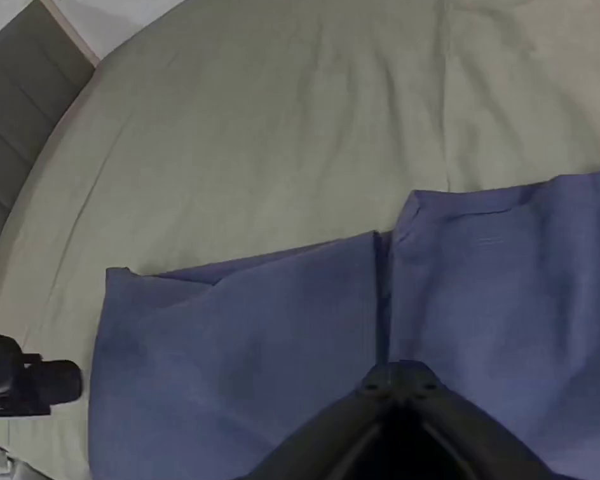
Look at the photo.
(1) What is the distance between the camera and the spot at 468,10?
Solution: 29.5 cm.
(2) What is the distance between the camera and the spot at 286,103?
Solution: 33.9 cm.
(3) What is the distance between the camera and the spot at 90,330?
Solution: 32.8 cm.
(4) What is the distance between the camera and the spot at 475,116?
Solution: 22.6 cm.
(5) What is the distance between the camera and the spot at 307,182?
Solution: 27.1 cm.
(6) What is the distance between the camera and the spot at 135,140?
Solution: 47.8 cm.
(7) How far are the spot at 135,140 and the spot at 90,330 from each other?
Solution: 27.0 cm.
